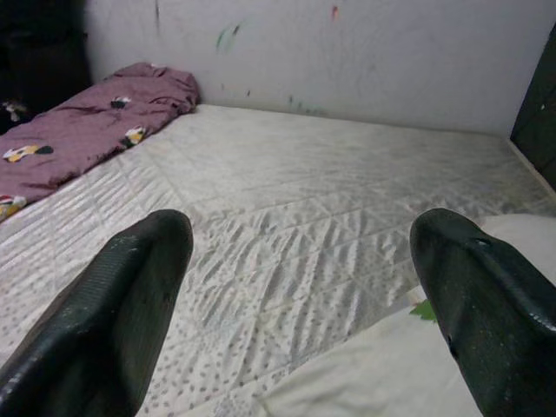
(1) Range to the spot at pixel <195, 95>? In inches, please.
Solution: 58.3 in.
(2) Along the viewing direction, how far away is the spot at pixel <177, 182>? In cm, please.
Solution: 93.7 cm.
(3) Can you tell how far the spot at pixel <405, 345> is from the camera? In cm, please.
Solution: 37.8 cm.
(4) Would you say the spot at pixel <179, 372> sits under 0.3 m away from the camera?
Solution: No.
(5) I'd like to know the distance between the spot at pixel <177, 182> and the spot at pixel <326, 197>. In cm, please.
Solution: 39.0 cm.
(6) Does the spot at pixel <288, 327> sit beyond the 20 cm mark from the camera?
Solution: Yes.
